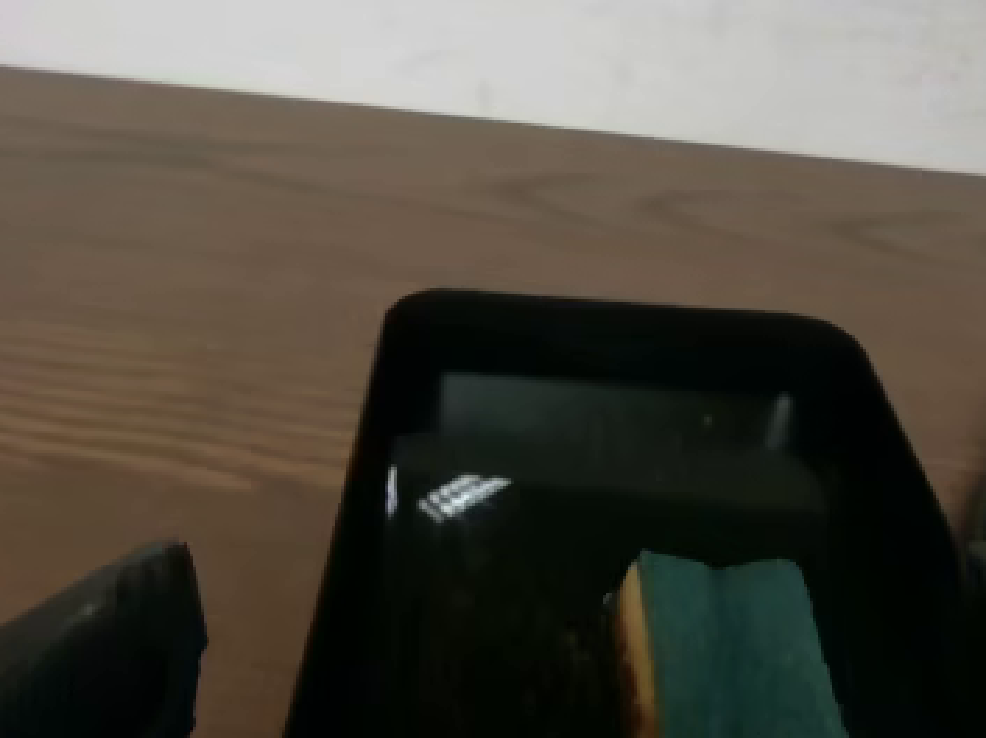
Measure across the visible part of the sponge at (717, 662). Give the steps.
Physical size ~ 5.4 cm
Endpoints: (621, 662), (822, 662)
Apparent size = 822 - 621 = 201 px
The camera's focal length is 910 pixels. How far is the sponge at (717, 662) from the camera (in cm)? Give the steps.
Depth = focal length * physical size / apparent size = 910 * 5.4 / 201 = 24.4 cm
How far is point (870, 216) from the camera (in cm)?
53.6
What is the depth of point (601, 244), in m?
0.474
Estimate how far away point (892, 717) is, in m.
0.262
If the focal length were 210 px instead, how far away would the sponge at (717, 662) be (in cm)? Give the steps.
Depth = focal length * physical size / apparent size = 210 * 5.4 / 201 = 5.6 cm
